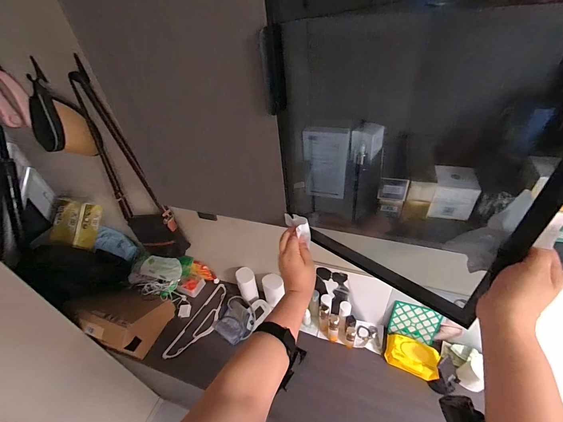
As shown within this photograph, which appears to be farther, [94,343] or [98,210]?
[98,210]

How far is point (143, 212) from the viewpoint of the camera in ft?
4.34

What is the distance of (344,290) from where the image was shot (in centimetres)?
114.9

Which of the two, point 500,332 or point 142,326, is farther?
point 142,326

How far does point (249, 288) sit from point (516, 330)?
115.7 cm

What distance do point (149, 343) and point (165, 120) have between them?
3.257 ft

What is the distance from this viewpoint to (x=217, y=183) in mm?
1267

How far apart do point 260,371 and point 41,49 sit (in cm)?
122.2

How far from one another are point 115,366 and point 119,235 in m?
0.63

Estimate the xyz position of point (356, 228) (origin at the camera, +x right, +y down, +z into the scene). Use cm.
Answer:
(17.3, 4.1, 63.4)

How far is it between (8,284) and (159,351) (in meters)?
0.66

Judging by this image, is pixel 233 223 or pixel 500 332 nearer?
pixel 500 332

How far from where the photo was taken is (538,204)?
0.891 feet

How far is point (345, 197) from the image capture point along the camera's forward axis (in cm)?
62.7

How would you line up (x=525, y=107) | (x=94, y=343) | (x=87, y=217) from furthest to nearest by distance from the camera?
1. (x=87, y=217)
2. (x=94, y=343)
3. (x=525, y=107)

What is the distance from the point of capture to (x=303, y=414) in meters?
1.50

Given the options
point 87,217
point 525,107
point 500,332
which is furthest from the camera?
point 87,217

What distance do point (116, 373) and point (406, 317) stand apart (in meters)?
1.26

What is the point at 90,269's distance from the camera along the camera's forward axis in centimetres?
132.1

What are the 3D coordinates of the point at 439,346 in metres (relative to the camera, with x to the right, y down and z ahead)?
(0.639, 0.545, 1.111)

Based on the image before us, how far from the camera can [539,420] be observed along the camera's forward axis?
0.26m

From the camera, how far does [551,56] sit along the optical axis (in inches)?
19.50

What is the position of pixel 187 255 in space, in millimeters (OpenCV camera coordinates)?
(-476, 222, 1386)
